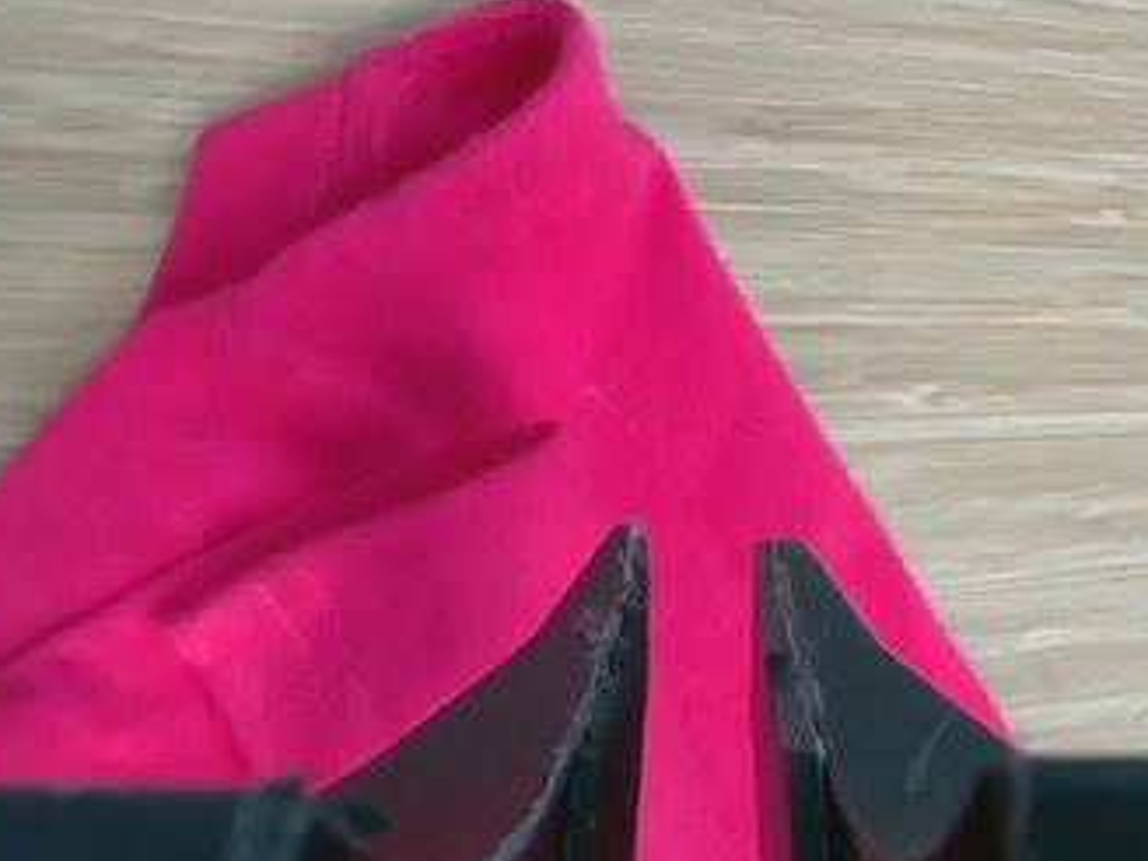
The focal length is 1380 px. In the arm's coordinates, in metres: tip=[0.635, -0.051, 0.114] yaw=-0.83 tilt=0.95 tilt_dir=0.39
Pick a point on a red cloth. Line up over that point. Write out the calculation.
Red cloth: pixel (442, 341)
Spot straight below the gripper: (490, 503)
Offset right in the image ≈ -0.008 m
Offset up in the image ≈ 0.027 m
Image right, in the arm's axes = (cos(yaw), sin(yaw)) = (cos(-0.83), sin(-0.83)) = (0.675, -0.738)
Image up, in the arm's axes = (-sin(yaw), cos(yaw)) = (0.738, 0.675)
Move = offset right × image right + offset up × image up = -0.008 × (0.675, -0.738) + 0.027 × (0.738, 0.675) = (0.015, 0.024) m
Goal = tip + move = (0.635, -0.051) + (0.015, 0.024) = (0.650, -0.027) m
Distance to move = √(0.015² + 0.024²) = 0.028 m
Lined up before moving (within 0.02 m)? 0.028 ≥ 0.02, so no
